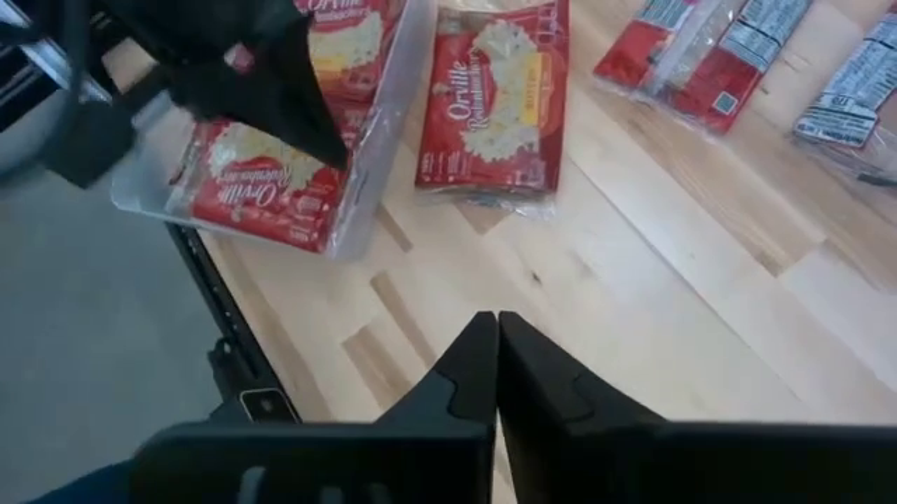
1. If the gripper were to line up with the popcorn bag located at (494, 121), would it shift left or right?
Right.
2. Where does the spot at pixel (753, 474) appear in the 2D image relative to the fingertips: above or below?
Below.
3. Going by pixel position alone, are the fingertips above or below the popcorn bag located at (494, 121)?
Below.
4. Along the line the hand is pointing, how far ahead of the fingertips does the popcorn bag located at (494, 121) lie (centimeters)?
26.7 centimeters.
